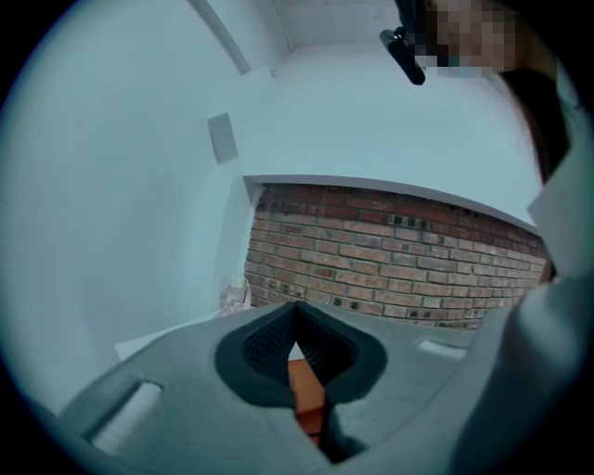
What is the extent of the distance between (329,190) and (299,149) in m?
0.24

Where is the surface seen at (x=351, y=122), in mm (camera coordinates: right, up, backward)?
(251, 524, -521)

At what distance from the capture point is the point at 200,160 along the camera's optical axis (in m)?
0.53

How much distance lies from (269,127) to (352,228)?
2.238 feet

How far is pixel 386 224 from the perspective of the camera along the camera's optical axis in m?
0.58

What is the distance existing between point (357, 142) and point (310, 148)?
0.679ft

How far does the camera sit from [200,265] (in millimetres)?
573

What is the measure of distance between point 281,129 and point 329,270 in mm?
741

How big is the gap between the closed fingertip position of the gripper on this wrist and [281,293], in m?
0.61

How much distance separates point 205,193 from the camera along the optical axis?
1.950 feet

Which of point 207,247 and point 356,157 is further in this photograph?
point 207,247

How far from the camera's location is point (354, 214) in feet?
2.05

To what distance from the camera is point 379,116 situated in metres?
0.49

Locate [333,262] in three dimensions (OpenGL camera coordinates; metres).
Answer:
(0.168, -0.120, -0.623)

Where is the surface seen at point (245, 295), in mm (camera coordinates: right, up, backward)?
(-243, -282, -611)

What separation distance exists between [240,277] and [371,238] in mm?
614

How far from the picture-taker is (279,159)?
59.4 centimetres

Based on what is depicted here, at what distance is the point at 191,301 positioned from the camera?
0.54 m

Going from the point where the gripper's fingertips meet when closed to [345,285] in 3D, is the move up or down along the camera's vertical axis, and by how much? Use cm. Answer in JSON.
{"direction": "down", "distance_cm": 17.0}

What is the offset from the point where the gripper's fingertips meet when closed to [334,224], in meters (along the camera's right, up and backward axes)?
(0.169, 0.105, -0.535)

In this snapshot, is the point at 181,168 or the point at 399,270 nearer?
the point at 181,168

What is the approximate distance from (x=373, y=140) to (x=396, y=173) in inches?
7.12

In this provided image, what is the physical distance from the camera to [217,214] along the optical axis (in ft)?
1.92

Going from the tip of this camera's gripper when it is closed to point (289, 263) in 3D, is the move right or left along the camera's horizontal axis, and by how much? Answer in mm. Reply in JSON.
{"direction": "left", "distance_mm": 47}
